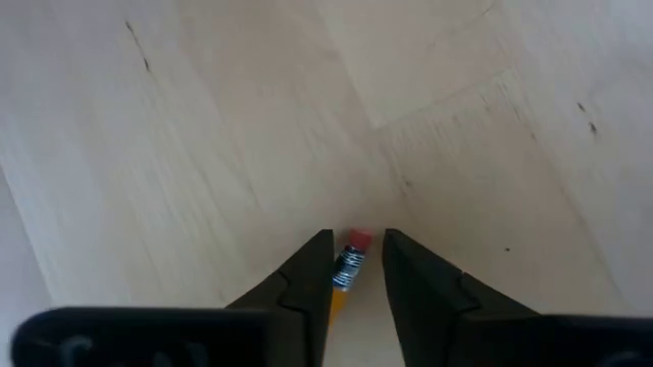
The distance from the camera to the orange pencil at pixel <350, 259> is 10 cm.
